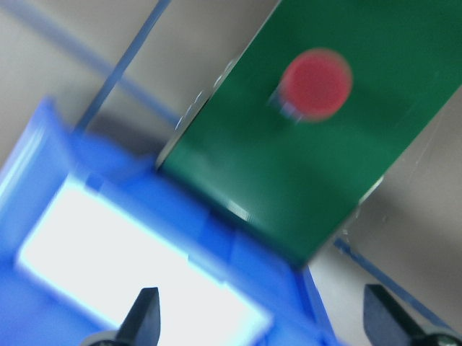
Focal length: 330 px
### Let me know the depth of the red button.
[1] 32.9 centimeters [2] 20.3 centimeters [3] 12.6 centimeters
2

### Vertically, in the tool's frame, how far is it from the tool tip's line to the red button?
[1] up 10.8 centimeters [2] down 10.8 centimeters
1

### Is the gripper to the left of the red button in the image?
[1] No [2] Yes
2

